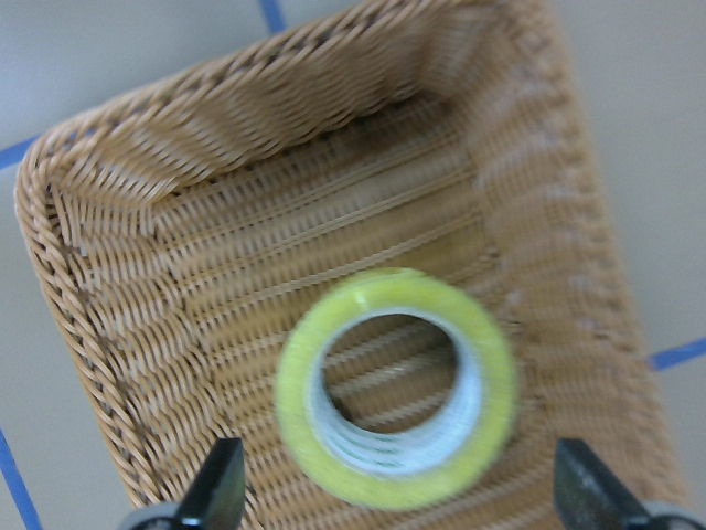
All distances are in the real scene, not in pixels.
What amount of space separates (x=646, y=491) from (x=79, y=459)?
11.73 inches

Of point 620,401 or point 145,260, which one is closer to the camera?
point 620,401

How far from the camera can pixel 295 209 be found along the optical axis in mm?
274

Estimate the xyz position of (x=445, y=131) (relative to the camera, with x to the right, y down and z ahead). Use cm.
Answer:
(4.8, -7.2, 27.3)

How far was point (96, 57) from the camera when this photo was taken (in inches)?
10.88

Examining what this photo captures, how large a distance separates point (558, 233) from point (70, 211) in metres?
0.216

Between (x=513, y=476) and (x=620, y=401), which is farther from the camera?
(x=513, y=476)

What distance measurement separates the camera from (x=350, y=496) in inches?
8.96

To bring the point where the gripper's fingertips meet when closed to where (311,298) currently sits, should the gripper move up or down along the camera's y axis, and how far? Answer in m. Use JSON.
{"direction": "up", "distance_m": 0.040}

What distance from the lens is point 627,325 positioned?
21.6cm

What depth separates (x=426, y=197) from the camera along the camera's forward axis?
275 millimetres

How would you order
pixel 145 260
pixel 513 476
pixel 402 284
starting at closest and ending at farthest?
1. pixel 402 284
2. pixel 145 260
3. pixel 513 476

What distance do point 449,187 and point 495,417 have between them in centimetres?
12.0

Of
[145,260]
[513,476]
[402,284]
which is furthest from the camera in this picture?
[513,476]

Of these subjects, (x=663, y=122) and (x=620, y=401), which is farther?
(x=663, y=122)

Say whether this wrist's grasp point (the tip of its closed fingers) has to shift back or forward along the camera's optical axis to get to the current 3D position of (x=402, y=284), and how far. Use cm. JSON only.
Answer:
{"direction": "forward", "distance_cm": 6.0}

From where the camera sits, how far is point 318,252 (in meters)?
0.277

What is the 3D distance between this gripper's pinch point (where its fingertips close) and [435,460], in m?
0.084

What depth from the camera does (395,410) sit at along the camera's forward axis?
28.3 centimetres

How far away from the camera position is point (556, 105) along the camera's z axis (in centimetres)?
21.0

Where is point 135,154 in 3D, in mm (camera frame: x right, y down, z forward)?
(-101, -52, 233)

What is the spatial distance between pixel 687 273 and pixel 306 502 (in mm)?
249

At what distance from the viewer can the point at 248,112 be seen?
230 mm

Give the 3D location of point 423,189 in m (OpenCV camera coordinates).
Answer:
(0.036, -0.042, 0.275)

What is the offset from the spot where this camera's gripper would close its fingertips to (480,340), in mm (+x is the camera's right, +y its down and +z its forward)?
(42, -25, 63)

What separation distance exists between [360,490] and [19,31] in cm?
29.6

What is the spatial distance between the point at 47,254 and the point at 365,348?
0.158 metres
